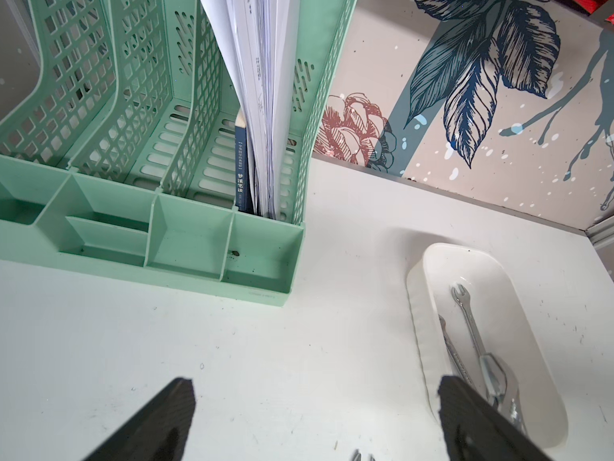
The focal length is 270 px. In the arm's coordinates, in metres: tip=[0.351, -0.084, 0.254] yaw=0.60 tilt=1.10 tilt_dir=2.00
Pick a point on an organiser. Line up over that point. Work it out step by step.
Organiser: pixel (94, 187)
Going straight down, the gripper lands at: (246, 416)
Gap right in the image ≈ -0.191 m
Gap up in the image ≈ 0.188 m
Image right, in the arm's axes = (cos(yaw), sin(yaw)) = (cos(0.60), sin(0.60)) = (0.825, 0.565)
Image up, in the arm's axes = (-sin(yaw), cos(yaw)) = (-0.565, 0.825)
Move = gap right × image right + gap up × image up = -0.191 × (0.825, 0.565) + 0.188 × (-0.565, 0.825) = (-0.264, 0.047) m
Goal = tip + move = (0.351, -0.084) + (-0.264, 0.047) = (0.087, -0.037) m
Length of the move = √((-0.264)² + 0.047²) = 0.268 m
Lined up to begin with (within 0.02 m)? 0.268 ≥ 0.02, so no
